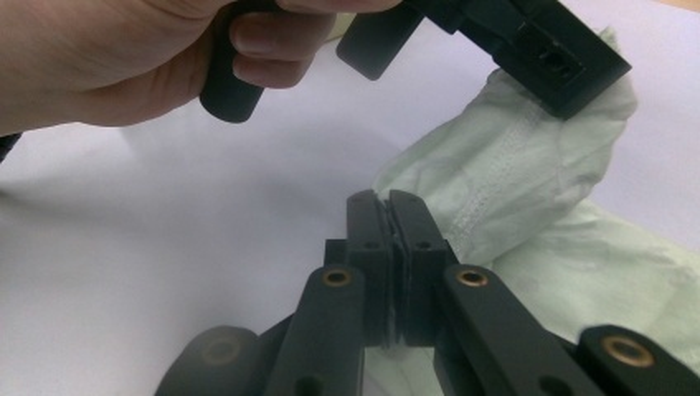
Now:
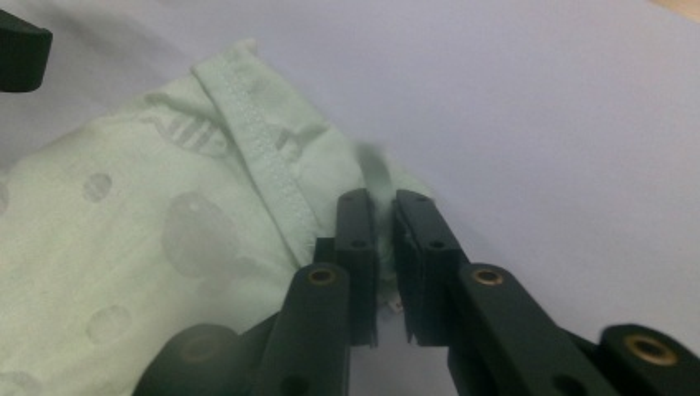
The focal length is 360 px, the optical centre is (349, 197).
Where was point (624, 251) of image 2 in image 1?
out of view
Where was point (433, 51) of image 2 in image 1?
out of view
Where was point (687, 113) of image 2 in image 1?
out of view
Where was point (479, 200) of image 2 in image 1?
out of view
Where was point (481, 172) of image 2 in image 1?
out of view
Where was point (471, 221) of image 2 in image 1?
out of view
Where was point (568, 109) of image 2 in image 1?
out of view
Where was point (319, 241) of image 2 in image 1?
on the gripper
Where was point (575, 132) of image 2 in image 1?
out of view
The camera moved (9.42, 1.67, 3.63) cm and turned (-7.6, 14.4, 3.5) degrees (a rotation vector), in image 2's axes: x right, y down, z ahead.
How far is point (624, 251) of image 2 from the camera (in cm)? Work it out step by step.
Match in image 1: out of view, so can't triangulate
Depth ≈ 12.7 cm
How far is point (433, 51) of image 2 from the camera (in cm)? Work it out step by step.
Match in image 1: out of view, so can't triangulate
Depth ≈ 18.5 cm
